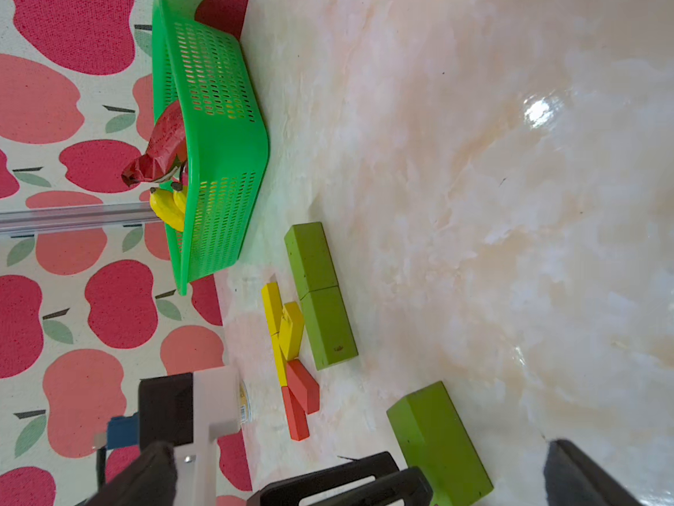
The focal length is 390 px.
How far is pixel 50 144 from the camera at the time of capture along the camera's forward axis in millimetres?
686

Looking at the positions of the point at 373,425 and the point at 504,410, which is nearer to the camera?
the point at 504,410

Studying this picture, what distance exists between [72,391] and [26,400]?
0.238 feet

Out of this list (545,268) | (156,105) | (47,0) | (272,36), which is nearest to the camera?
(545,268)

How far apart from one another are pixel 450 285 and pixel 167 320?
81.3 centimetres

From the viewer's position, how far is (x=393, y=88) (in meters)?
0.253

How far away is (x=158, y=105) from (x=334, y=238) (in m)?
0.484

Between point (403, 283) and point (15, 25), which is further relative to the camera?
point (15, 25)

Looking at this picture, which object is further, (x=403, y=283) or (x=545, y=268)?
(x=403, y=283)

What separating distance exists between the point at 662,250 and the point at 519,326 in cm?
7.0

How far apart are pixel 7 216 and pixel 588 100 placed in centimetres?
101.0

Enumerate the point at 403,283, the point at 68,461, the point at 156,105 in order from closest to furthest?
the point at 403,283 → the point at 156,105 → the point at 68,461

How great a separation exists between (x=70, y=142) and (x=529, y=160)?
0.773 meters

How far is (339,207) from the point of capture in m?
0.335

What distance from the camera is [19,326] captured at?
0.793m

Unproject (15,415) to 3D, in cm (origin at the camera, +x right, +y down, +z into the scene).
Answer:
(-59.3, 27.9, 75.0)

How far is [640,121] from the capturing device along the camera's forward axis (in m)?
0.134

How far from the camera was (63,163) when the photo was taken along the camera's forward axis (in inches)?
29.03

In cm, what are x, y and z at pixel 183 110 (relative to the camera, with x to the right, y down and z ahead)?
(-16.2, -14.2, 41.7)

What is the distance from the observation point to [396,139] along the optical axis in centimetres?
25.7

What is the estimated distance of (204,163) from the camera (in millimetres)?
430

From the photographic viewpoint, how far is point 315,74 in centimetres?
34.6

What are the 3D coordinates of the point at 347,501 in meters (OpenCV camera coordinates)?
(0.005, 0.112, 0.190)
